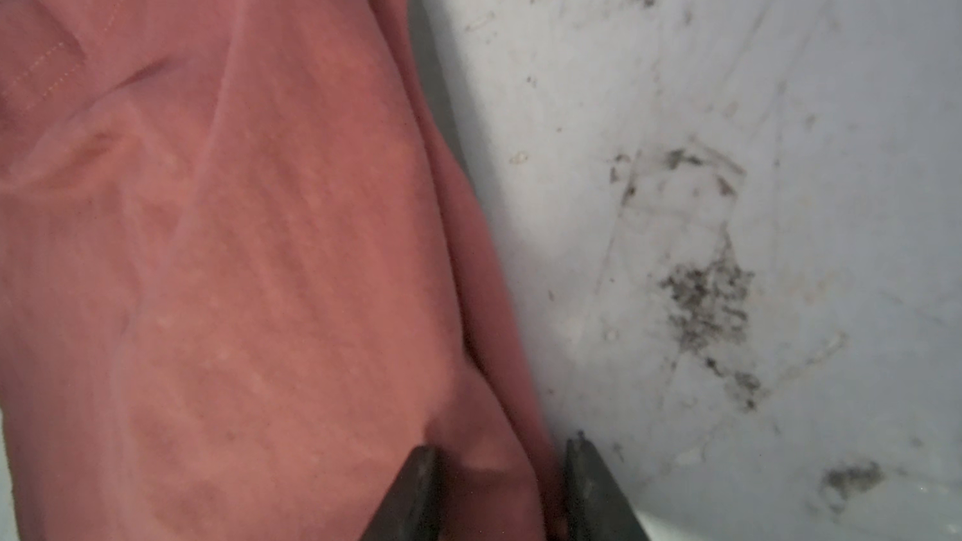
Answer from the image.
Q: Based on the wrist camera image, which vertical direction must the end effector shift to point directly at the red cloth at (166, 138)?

Up

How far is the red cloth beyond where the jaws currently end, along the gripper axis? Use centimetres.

4.8 centimeters

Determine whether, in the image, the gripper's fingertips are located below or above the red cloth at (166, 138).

Below

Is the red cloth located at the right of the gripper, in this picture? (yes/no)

No

